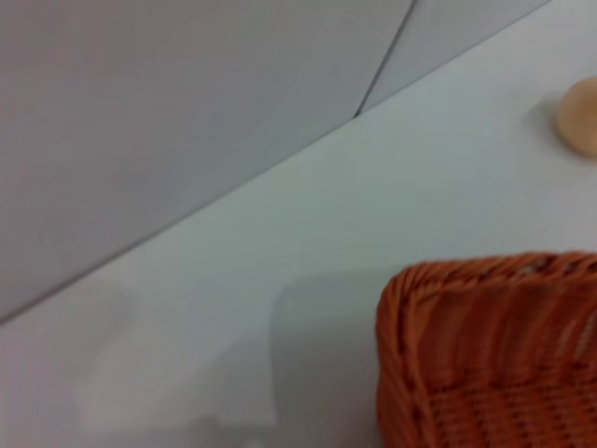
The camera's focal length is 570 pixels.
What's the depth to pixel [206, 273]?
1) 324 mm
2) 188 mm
1
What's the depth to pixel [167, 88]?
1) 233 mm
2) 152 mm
1
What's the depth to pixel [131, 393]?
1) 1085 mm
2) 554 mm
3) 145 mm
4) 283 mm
4
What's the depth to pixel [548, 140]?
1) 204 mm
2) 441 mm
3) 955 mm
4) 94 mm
2
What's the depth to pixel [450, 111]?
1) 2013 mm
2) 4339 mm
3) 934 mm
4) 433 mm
4
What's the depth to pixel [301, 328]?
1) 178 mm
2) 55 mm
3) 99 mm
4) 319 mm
4
